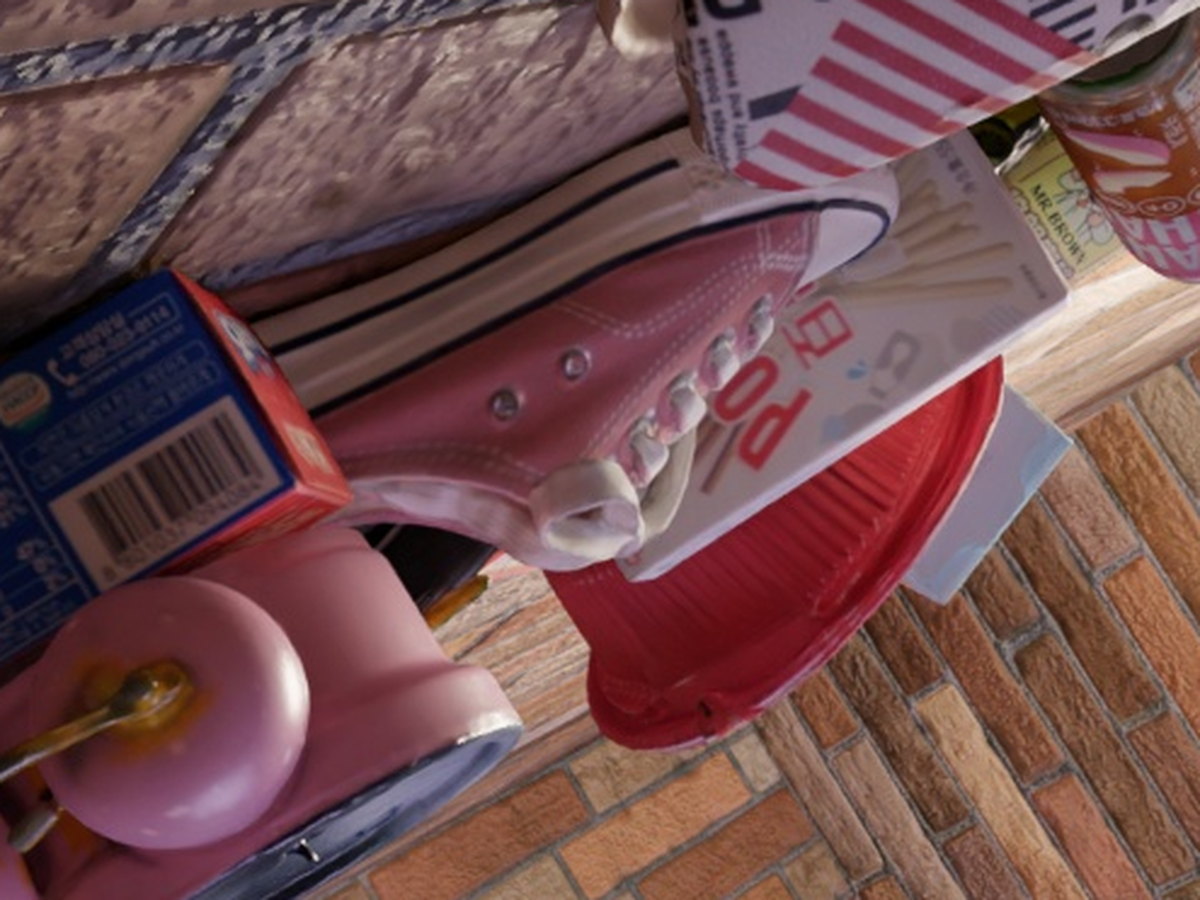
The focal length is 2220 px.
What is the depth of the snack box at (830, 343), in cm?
66.1
